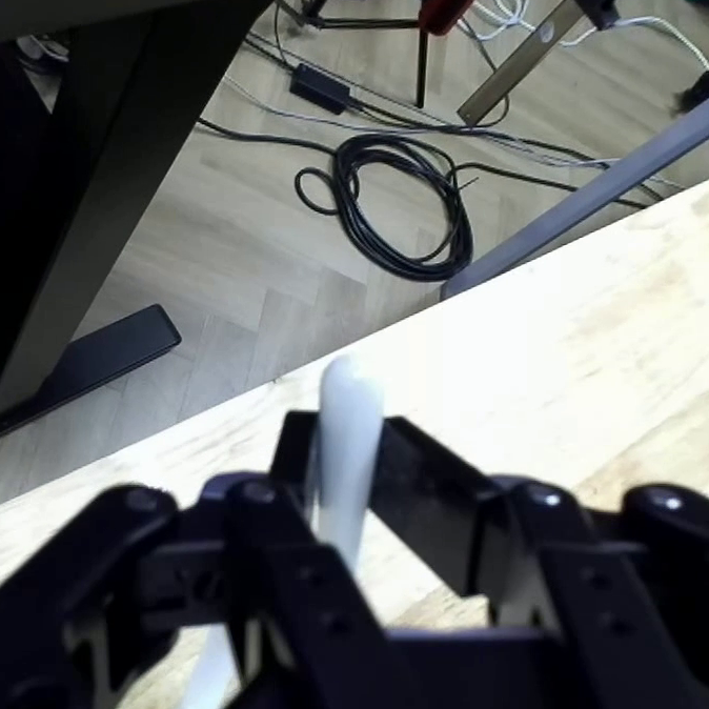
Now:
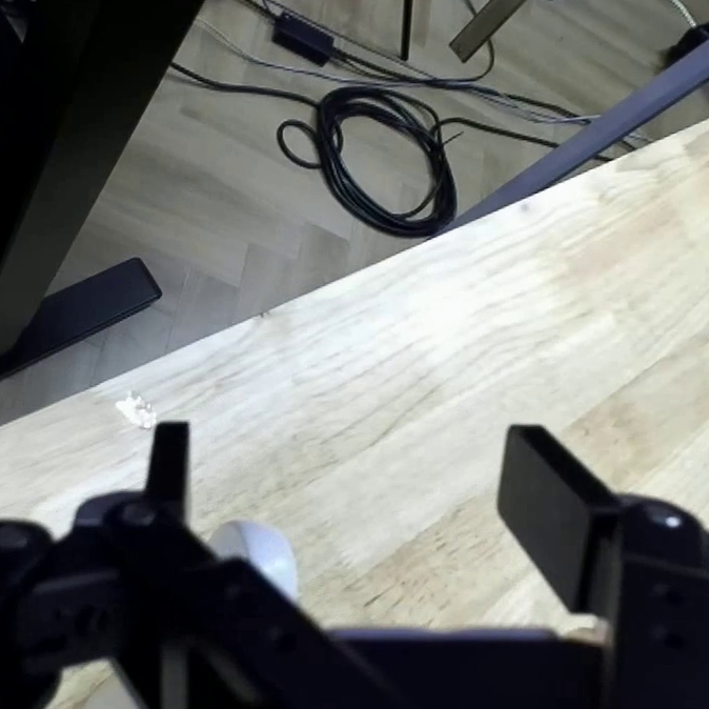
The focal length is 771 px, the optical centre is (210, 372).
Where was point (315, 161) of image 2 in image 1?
[332, 207]
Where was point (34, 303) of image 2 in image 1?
[58, 351]
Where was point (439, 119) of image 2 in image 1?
[454, 164]
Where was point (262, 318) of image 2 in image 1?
[274, 384]
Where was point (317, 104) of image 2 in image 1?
[333, 152]
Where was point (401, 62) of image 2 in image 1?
[417, 110]
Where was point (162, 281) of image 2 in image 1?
[182, 327]
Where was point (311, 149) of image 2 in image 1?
[328, 196]
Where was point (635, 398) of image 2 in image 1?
[644, 456]
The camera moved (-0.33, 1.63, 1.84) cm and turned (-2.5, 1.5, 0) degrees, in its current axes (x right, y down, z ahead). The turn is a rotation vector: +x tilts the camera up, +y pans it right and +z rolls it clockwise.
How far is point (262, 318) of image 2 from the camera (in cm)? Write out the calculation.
Same point in image 1: (274, 384)
Lens distortion: small
With the camera's turn undone = (274, 384) rotated by (2.5, -1.5, 0) degrees = (254, 350)
Parallax in y = 350 - 318 = 32 px
Pixels from centre = 350 - 372 = -22 px
Depth = (focal length · move down - pixels from centre · move ahead) / parallax = (771 · 1.63 - (-22) · 1.84) / 32 = (1256.73 - (-40.48)) / 32 = 1297.21 / 32 = 40.5 cm
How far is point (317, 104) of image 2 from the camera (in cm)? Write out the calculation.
Same point in image 1: (333, 152)
Lens distortion: small
With the camera's turn undone = (333, 152) rotated by (2.5, -1.5, 0) degrees = (314, 116)
Parallax in y = 116 - 104 = 12 px
Pixels from centre = 116 - 372 = -256 px
Depth = (focal length · move down - pixels from centre · move ahead) / parallax = (771 · 1.63 - (-256) · 1.84) / 12 = (1256.73 - (-471.04)) / 12 = 1727.77 / 12 = 144.0 cm
